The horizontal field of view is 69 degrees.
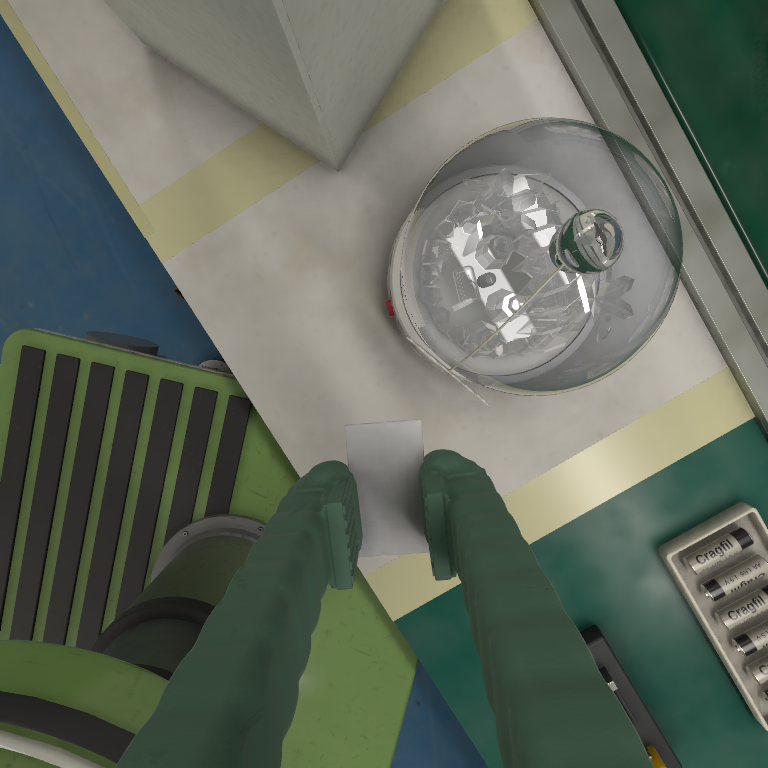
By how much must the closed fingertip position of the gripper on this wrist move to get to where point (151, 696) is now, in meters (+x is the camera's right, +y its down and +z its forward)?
(-0.119, 0.105, 0.048)

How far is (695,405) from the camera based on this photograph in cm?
41.7

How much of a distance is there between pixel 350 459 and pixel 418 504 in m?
0.034

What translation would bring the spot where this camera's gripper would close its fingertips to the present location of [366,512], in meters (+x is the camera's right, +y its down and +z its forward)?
(-0.010, 0.003, 0.006)

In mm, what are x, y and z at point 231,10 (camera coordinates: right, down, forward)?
(-60, -146, 217)

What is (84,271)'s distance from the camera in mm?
1160

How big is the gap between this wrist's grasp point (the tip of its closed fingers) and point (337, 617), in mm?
528

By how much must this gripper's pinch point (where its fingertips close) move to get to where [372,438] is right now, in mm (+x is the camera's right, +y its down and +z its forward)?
(-7, -28, 3)

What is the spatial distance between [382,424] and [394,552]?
0.181 feet

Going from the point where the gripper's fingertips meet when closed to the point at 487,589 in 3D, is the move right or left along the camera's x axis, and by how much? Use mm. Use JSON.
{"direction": "right", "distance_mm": 21}

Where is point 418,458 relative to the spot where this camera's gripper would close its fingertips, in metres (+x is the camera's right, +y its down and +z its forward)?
(0.012, -0.020, 0.003)

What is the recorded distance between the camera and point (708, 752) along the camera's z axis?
1.484 feet

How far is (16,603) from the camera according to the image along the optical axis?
0.695 metres

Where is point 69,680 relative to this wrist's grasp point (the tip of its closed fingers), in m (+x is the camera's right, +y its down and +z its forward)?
(-0.154, 0.092, 0.039)

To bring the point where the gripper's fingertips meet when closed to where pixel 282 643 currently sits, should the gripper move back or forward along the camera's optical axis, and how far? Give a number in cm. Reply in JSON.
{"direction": "back", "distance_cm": 10.4}

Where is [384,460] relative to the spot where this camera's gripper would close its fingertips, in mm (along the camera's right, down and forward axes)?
(-2, -19, 4)

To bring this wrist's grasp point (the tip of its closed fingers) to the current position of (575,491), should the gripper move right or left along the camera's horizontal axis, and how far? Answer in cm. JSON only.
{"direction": "right", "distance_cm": 14.5}

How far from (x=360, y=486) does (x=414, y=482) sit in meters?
0.023

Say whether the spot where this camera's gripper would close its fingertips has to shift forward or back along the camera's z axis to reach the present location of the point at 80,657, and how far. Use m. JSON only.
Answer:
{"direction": "forward", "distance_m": 0.055}

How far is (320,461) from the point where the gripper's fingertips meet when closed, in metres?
0.207
